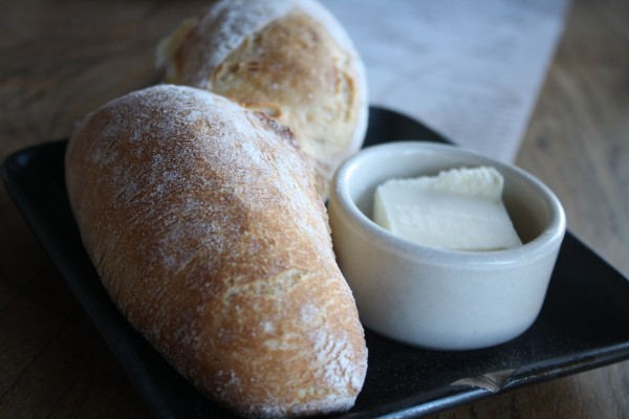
0.03 metres wide hole, the white ceramic ramekin pass or not
Reply YES or NO.
Answer: NO
What's the 3D distance the butter @ column 448, row 210 to the white ceramic ramekin @ column 435, row 273? In meters, please. A rough figure will do.
Answer: 0.04 metres
Give the true size of the butter along its longest axis. In meters, please. A rough figure will do.
Answer: 0.04 metres
